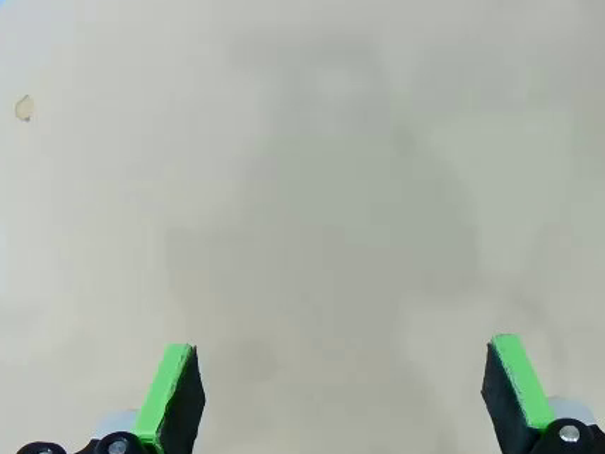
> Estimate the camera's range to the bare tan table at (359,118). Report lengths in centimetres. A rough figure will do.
approximately 26 cm
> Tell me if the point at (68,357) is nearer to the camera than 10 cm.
no
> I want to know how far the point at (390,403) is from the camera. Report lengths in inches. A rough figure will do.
approximately 10 in
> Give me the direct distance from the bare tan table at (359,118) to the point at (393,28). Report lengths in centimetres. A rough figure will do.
approximately 5 cm
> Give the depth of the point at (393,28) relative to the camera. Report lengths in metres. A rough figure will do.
approximately 0.26 m
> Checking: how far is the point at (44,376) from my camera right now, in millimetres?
approximately 280 mm
